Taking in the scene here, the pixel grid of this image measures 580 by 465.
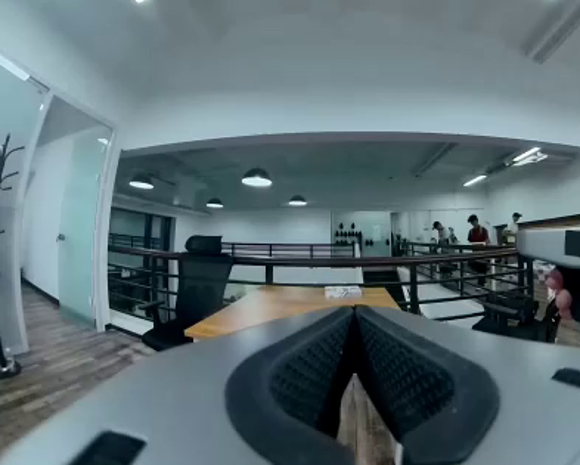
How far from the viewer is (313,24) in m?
2.301

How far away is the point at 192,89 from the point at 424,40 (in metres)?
3.199

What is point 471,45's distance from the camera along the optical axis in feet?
5.674

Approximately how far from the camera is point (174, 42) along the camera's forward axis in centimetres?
269.0

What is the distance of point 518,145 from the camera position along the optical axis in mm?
1685

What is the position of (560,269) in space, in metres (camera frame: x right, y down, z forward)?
(0.226, 0.045, 0.105)

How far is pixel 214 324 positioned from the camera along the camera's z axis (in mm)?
1301

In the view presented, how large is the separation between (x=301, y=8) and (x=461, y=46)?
2.300m

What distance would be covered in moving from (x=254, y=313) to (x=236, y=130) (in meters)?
1.941

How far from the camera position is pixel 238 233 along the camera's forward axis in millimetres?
9121

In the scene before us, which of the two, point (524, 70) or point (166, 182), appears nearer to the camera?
point (524, 70)

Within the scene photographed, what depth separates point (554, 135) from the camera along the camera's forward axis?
1.397 m

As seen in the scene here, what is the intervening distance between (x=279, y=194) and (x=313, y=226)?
5.883 feet

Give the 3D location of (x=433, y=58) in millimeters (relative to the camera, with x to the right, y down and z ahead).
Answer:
(1686, -2212, 1897)

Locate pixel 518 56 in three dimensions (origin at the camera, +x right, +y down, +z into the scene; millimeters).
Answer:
(3194, -2570, 1507)

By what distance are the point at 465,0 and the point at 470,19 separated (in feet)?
1.051

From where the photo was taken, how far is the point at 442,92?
1.864 meters

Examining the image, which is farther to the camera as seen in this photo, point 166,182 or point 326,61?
point 166,182

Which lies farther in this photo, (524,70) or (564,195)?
(564,195)

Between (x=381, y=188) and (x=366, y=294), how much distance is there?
6623 millimetres

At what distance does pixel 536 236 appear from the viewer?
0.397 feet
